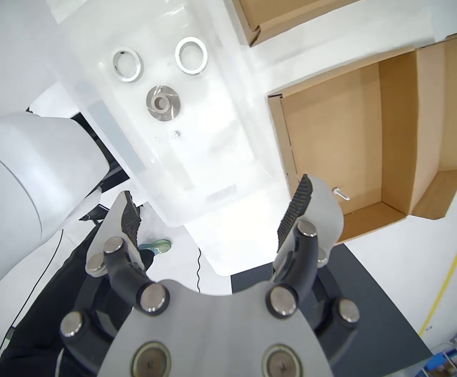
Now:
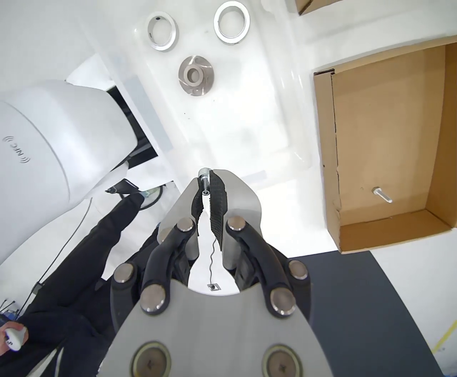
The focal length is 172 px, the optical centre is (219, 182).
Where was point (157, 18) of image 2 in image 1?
[122, 52]
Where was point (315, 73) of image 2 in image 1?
[268, 96]
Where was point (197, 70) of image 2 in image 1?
[163, 99]
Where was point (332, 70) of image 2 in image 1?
[281, 95]
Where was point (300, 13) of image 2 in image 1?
[250, 45]
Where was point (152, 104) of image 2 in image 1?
[122, 130]
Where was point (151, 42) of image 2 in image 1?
[117, 74]
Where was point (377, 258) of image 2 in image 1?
[351, 250]
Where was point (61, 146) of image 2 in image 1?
[30, 179]
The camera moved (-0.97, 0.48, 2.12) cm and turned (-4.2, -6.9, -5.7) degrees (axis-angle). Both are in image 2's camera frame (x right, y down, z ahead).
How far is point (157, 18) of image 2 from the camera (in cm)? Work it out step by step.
In image 1: (122, 52)
Lens distortion: too large to triangulate
Depth: about 23.2 cm
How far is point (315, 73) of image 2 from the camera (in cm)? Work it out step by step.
In image 1: (268, 96)
Lens distortion: too large to triangulate
Depth: about 23.7 cm
